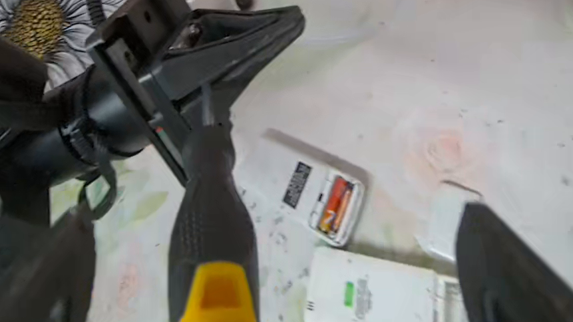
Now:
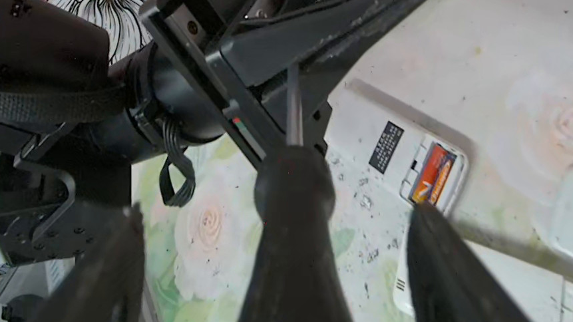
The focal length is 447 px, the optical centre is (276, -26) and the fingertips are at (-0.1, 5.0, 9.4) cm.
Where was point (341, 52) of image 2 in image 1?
[241, 73]
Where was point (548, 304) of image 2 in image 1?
[425, 295]
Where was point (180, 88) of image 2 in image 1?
[112, 107]
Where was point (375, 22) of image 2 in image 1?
[265, 51]
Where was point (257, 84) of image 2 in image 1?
[178, 98]
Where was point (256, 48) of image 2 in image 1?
[180, 69]
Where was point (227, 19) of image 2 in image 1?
[155, 51]
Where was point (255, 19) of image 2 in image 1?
[177, 50]
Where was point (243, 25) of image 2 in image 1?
[168, 54]
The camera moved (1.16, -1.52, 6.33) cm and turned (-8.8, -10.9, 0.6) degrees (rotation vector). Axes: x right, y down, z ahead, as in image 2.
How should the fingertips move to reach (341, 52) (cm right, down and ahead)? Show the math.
Match in image 1: (241, 73)
Lens distortion: small, but non-square pixels can throw off triangulation
Depth by eye ≈ 16.8 cm
Right of the camera ≈ 2.4 cm
Down from the camera ≈ 2.7 cm
Offset = (right, down, depth) - fingertips = (2.4, 2.7, 16.8) - (-0.1, 5.0, 9.4) = (2.5, -2.3, 7.4) cm
Would closing now pinch that exact spot? no
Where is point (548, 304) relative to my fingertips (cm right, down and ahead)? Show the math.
Match in image 1: (425, 295)
Lens distortion: small
Without the rotation = (425, 295) rotated by (8.8, 10.9, -0.6) degrees = (510, 220)
Disparity in y = 220 - 304 = -84 px
Pixels from centre = 220 - (-26) = 246 px
Depth = (focal length · move down - pixels from centre · move ahead) / disparity = (447 · (-1.52) - 246 · 6.33) / (-84) = (-679.44 - 1557.18) / (-84) = -2236.62 / (-84) = 26.6 cm
Right of the camera ≈ 16.2 cm
Down from the camera ≈ 18.3 cm
Offset = (right, down, depth) - fingertips = (16.2, 18.3, 26.6) - (-0.1, 5.0, 9.4) = (16.3, 13.3, 17.2) cm
Would closing now pinch that exact spot? no
